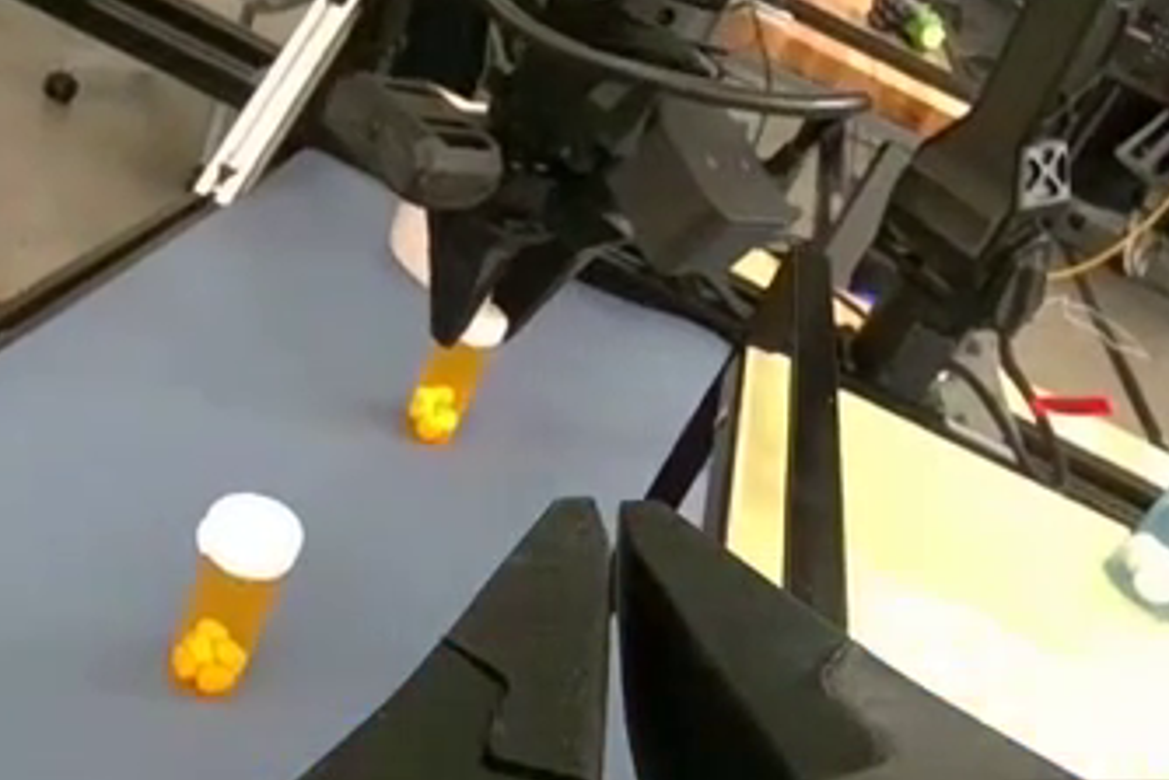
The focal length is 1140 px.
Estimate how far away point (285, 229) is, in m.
0.568
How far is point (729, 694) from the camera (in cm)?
7.1
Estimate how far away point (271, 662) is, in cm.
35.1
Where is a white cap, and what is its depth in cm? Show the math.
Pixel: (246, 529)
Opposite edges: (208, 515), (296, 559)
Size in the image = sqrt((296 - 208)^2 + (559 - 515)^2) = 98 px
Physical size ≈ 2.6 cm
Distance = focal length * physical size / size in the image = 1140 * 2.6 / 98 = 30.2 cm
